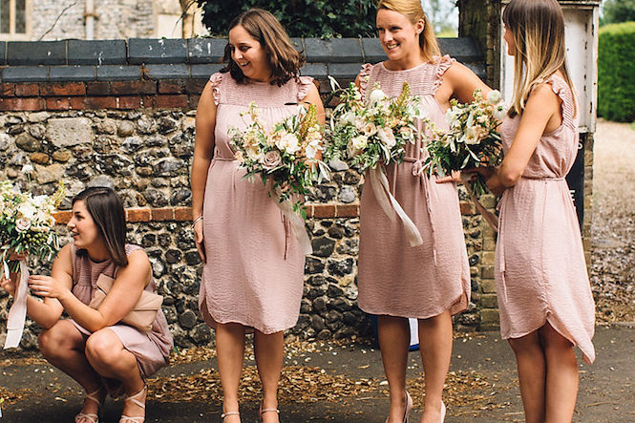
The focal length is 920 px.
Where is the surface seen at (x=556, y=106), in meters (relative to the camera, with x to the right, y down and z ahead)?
(0.94, -0.42, 3.69)

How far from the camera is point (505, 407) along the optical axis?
505 centimetres

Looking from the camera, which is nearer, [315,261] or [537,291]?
[537,291]

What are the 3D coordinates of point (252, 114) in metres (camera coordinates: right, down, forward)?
(-0.29, -0.43, 4.09)

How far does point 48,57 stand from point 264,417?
3031 millimetres

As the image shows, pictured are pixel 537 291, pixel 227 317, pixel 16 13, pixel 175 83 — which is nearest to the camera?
pixel 537 291

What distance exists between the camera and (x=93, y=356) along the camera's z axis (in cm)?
438

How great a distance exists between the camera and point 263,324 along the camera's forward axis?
4.34 m

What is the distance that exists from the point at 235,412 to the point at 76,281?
1.03m

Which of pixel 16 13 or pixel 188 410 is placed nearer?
pixel 188 410

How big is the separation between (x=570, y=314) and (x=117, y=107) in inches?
139

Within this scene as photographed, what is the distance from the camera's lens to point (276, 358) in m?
4.48

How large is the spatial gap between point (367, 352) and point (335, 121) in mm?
2487

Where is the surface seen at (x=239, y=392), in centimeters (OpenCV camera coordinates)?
(-46, 105, 538)

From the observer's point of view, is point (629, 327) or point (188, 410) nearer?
point (188, 410)

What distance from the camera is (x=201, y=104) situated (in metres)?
4.46

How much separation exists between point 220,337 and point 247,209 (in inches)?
25.5

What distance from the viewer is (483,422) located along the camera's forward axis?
15.7 feet

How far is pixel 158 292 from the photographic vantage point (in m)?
6.26

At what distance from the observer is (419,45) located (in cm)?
439

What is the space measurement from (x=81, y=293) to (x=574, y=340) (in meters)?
2.35

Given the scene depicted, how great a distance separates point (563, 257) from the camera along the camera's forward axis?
12.4 feet

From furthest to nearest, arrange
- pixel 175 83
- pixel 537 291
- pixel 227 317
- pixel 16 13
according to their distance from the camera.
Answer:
pixel 16 13
pixel 175 83
pixel 227 317
pixel 537 291
